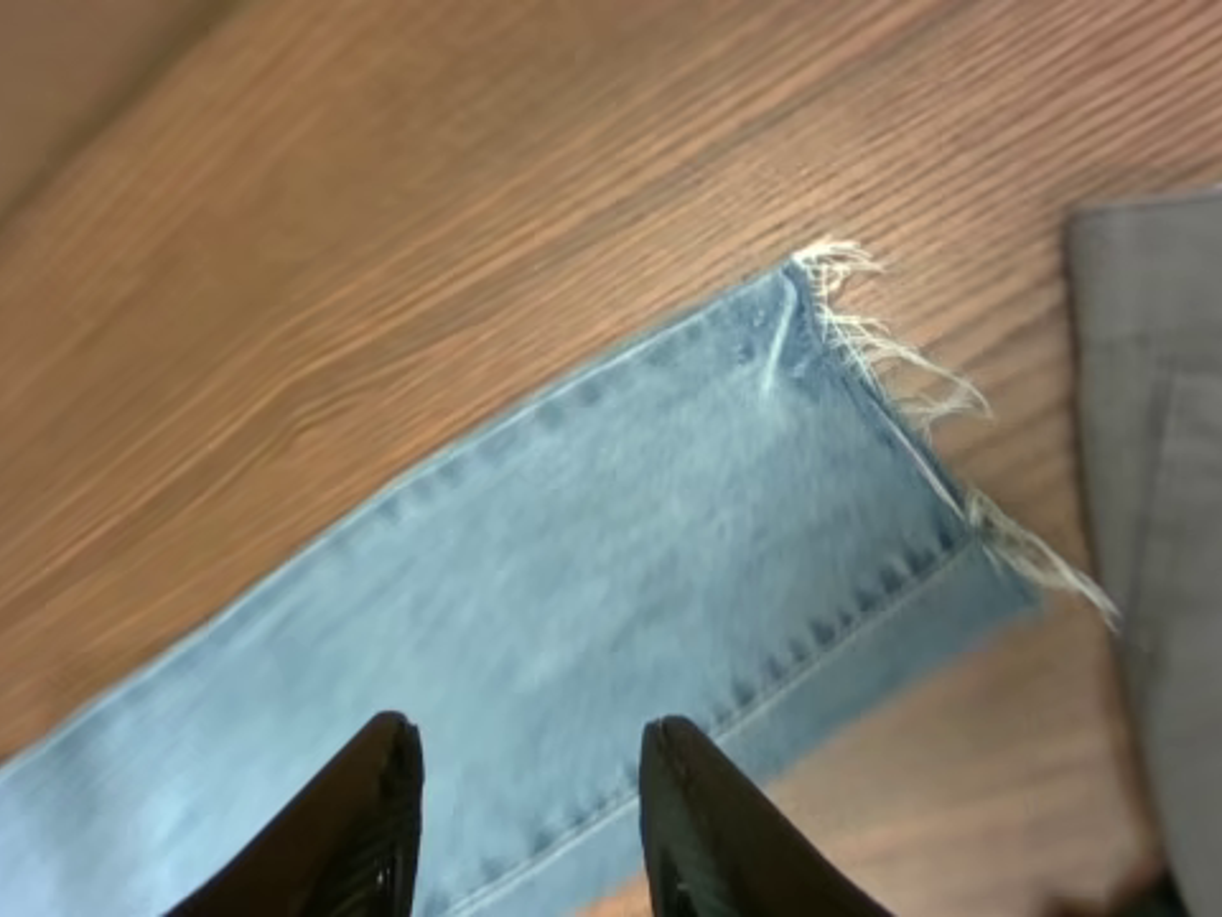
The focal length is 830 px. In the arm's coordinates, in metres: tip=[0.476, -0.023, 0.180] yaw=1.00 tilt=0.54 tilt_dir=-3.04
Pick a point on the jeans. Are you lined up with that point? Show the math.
Jeans: at (691, 548)
Going straight down, the gripper lands at: (727, 555)
Error right in the image ≈ -0.012 m
Error up in the image ≈ 0.002 m
Image right, in the arm's axes = (cos(yaw), sin(yaw)) = (cos(1.00), sin(1.00)) = (0.540, 0.841)
Image up, in the arm's axes = (-sin(yaw), cos(yaw)) = (-0.841, 0.540)
Move = error right · image right + error up · image up = -0.012 · (0.540, 0.841) + 0.002 · (-0.841, 0.540) = (-0.008, -0.009) m
Goal = tip + move = (0.476, -0.023) + (-0.008, -0.009) = (0.468, -0.032) m
Distance to move = √((-0.008)² + (-0.009)²) = 0.012 m
Lined up (within 0.02 m)? 0.012 < 0.02, so yes
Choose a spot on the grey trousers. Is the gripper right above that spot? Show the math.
Grey trousers: at (1210, 271)
Going straight down, the gripper lands at: (727, 555)
Error right in the image ≈ 0.123 m
Error up in the image ≈ 0.082 m
Image right, in the arm's axes = (cos(yaw), sin(yaw)) = (cos(1.00), sin(1.00)) = (0.540, 0.841)
Image up, in the arm's axes = (-sin(yaw), cos(yaw)) = (-0.841, 0.540)
Move = error right · image right + error up · image up = 0.123 · (0.540, 0.841) + 0.082 · (-0.841, 0.540) = (-0.003, 0.148) m
Goal = tip + move = (0.476, -0.023) + (-0.003, 0.148) = (0.473, 0.125) m
Distance to move = √((-0.003)² + 0.148²) = 0.148 m
Lined up (within 0.02 m)? 0.148 ≥ 0.02, so no
